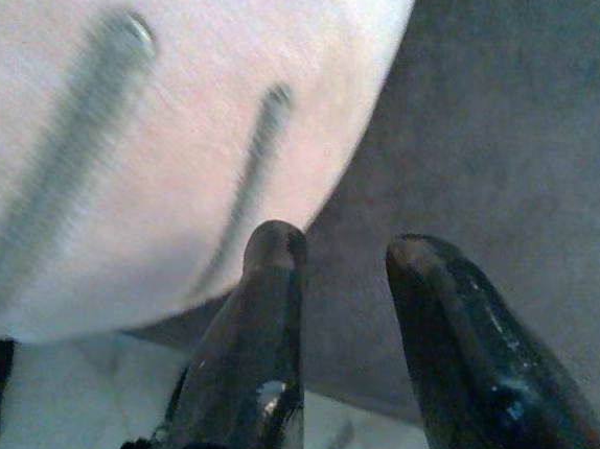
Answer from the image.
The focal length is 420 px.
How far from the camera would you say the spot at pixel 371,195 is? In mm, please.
251mm or so.
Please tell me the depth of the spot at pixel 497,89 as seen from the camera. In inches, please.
It's roughly 10.8in from the lens.
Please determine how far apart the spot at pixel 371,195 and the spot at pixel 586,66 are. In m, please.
Looks like 0.194m.
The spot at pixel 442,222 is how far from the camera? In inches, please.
Close to 10.4in.
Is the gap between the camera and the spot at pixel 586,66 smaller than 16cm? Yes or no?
no
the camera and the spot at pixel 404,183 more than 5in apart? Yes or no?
yes
